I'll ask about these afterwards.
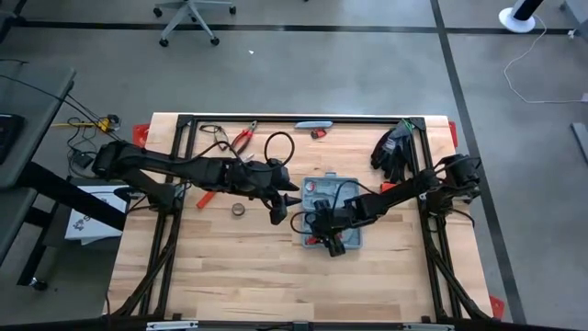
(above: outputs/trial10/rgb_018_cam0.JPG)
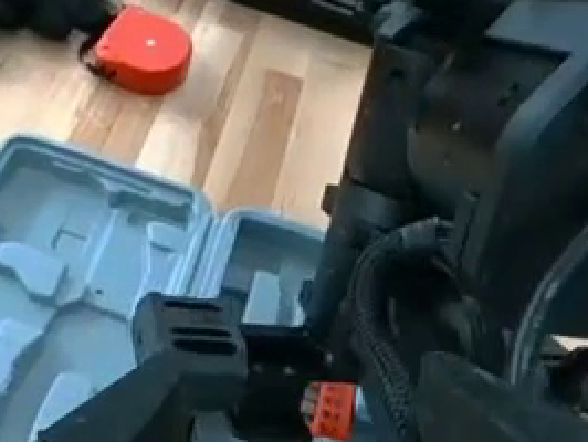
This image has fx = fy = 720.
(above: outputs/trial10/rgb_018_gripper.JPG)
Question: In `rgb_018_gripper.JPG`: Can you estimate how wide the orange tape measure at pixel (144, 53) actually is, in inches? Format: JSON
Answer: {"result_in": 2.4}

